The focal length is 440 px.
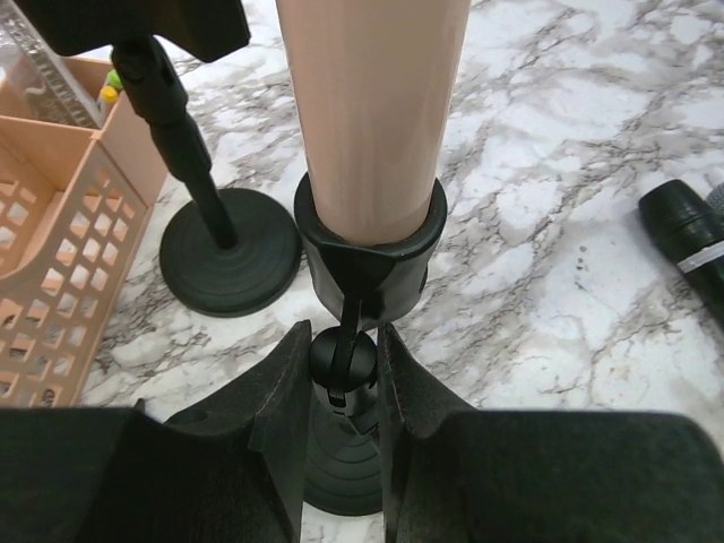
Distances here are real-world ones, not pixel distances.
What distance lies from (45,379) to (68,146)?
160 mm

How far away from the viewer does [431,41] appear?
72 millimetres

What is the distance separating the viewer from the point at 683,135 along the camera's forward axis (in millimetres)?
432

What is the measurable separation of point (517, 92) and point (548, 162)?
0.09 m

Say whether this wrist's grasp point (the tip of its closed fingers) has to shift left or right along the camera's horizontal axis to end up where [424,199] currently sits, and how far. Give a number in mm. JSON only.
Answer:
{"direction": "right", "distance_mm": 22}

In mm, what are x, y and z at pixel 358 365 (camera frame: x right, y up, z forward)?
(-2, -27, 133)

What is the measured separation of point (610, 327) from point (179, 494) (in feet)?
1.20

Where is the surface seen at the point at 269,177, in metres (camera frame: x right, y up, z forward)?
(-0.084, 0.088, 0.388)

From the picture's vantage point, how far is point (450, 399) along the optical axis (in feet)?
0.28

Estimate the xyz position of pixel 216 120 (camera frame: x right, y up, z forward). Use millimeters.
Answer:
(-139, 146, 412)

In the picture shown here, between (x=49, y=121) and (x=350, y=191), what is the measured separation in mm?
341

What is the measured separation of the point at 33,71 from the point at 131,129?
0.237ft

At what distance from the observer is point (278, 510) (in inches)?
3.42

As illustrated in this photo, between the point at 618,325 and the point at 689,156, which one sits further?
the point at 689,156

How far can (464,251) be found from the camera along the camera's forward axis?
1.205 ft

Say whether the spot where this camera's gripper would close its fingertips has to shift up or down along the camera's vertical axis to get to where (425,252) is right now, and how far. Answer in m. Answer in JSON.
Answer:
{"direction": "up", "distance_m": 0.025}

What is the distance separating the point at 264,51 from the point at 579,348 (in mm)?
410

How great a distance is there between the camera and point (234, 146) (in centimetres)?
40.1

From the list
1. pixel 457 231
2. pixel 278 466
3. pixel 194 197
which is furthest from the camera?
pixel 457 231

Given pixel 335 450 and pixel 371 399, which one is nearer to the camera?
pixel 371 399

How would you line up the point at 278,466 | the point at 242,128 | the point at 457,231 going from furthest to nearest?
the point at 242,128, the point at 457,231, the point at 278,466

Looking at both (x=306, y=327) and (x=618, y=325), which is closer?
(x=306, y=327)

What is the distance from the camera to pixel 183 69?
1.434 ft

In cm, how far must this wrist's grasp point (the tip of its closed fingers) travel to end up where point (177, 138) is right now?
14.8

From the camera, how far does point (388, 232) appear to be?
0.11 meters

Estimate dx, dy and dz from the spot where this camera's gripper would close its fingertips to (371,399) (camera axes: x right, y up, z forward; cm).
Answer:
(0.9, -2.4, 0.5)

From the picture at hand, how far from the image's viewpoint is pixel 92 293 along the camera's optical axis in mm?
306
